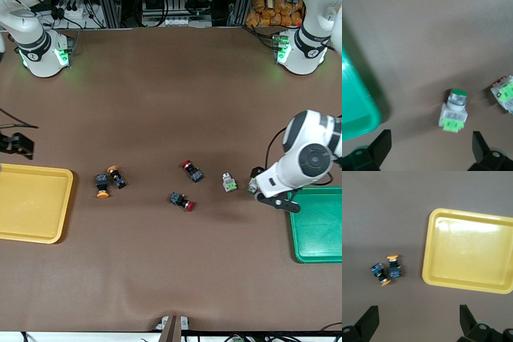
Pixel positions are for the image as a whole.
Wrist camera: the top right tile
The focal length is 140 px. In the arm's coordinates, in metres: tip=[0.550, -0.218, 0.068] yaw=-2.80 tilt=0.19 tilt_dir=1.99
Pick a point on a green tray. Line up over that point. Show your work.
Green tray: at (347, 107)
Spot straight below the gripper: (434, 111)
Offset right in the picture ≈ -0.144 m
Offset up in the picture ≈ 0.014 m
Picture right, in the arm's axes = (cos(yaw), sin(yaw)) = (cos(-2.80), sin(-2.80)) = (-0.942, -0.335)
Picture up, in the arm's axes = (-sin(yaw), cos(yaw)) = (0.335, -0.942)
Move = offset right × picture right + offset up × picture up = -0.144 × (-0.942, -0.335) + 0.014 × (0.335, -0.942) = (0.140, 0.035) m
Target = tip + move = (0.550, -0.218) + (0.140, 0.035) = (0.690, -0.183) m
Length of the move = √(0.140² + 0.035²) = 0.144 m
Lined up before the move (within 0.02 m)? 0.144 ≥ 0.02, so no
